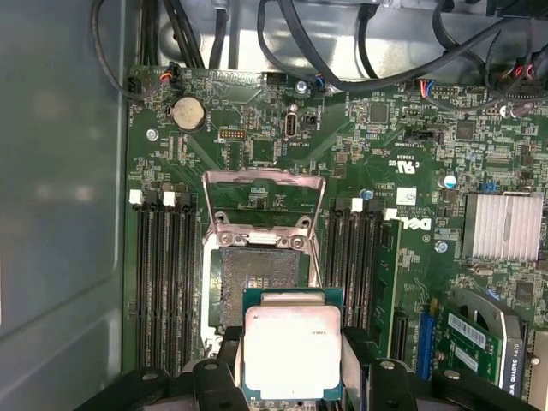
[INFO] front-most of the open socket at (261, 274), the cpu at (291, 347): cpu
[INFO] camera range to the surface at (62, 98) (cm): 15.1
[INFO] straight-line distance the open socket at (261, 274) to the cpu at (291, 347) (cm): 8.0
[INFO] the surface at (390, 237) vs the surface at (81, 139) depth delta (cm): 3.2
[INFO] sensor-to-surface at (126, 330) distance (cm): 22.9
